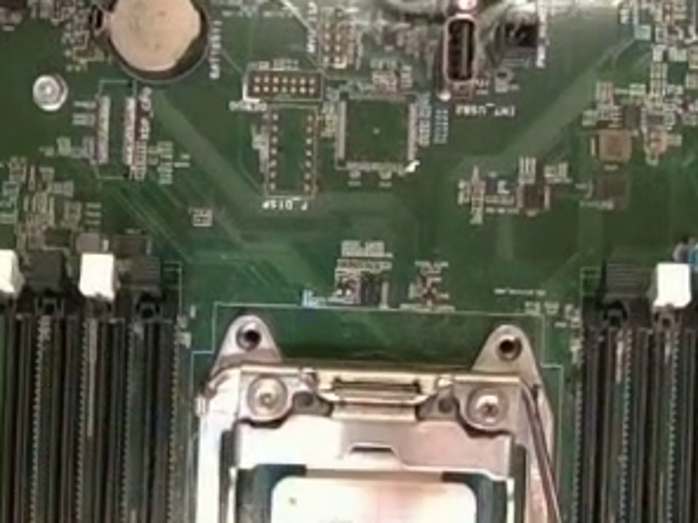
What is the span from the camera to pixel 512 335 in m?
0.201

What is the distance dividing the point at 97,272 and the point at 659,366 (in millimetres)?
118

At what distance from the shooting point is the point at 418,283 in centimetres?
20.3

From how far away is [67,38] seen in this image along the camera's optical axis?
0.205 meters

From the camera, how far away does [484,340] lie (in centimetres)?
20.2

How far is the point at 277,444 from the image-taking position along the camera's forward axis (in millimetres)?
196

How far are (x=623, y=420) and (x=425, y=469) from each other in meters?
0.044

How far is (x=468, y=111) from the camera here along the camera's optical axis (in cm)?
20.4

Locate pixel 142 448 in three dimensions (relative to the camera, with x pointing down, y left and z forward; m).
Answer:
(0.040, 0.044, 0.200)

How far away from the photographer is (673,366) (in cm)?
19.9

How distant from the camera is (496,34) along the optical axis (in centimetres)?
20.3

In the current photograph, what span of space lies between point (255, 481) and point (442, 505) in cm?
3.9

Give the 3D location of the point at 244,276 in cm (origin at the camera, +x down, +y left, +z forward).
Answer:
(0.3, 2.3, 20.3)

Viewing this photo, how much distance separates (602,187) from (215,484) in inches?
4.13
